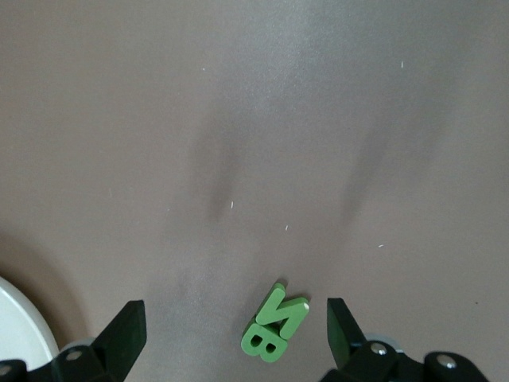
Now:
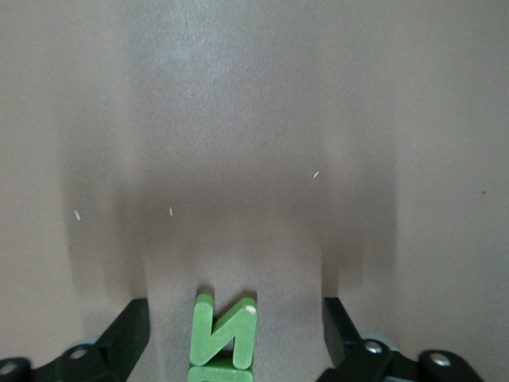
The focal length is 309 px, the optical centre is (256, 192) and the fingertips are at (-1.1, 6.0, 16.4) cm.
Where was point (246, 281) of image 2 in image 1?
[308, 287]
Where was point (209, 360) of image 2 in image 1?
[266, 324]
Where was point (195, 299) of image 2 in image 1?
[273, 284]
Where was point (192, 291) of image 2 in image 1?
[274, 279]
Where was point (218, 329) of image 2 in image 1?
[281, 308]
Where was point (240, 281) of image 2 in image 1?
[304, 286]
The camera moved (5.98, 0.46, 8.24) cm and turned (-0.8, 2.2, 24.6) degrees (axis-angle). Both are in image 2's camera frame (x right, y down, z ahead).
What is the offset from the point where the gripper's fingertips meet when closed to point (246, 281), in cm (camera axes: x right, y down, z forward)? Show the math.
Match in image 1: (308, 287)
Lens distortion: small
Corrected for the turn = (308, 287) rotated by (0.8, -2.2, -24.6) degrees = (329, 254)
Parallax in x = 329 - 246 = 83 px
Pixels from centre = 329 - 256 = 73 px
Depth = (focal length * move right - pixels from centre * move ahead) / parallax = (309 * 5.98 - 73 * 8.24) / 83 = (1847.82 - 601.52) / 83 = 1246.3 / 83 = 15.0 cm
Right of the camera = (x - centre x) * depth / focal length = (246 - 256) * 15.0 / 309 = -0.5 cm
Down from the camera = (y - centre y) * depth / focal length = (281 - 192) * 15.0 / 309 = 4.3 cm
Offset = (right, down, depth) - fingertips = (-0.5, 4.3, 15.0) - (-1.1, 6.0, 16.4) = (0.6, -1.7, -1.4) cm
Between the fingers? maybe
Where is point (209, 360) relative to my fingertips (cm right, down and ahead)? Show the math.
Match in image 1: (266, 324)
Lens distortion: small
Corrected for the turn = (266, 324) rotated by (0.8, -2.2, -24.6) degrees = (307, 305)
Parallax in x = 307 - 209 = 98 px
Pixels from centre = 307 - 256 = 51 px
Depth = (focal length * move right - pixels from centre * move ahead) / parallax = (309 * 5.98 - 51 * 8.24) / 98 = (1847.82 - 420.24) / 98 = 1427.58 / 98 = 14.6 cm
Right of the camera: about -2.2 cm
Down from the camera: about 8.1 cm
Offset = (right, down, depth) - fingertips = (-2.2, 8.1, 14.6) - (-1.1, 6.0, 16.4) = (-1.1, 2.1, -1.8) cm
Between the fingers? no
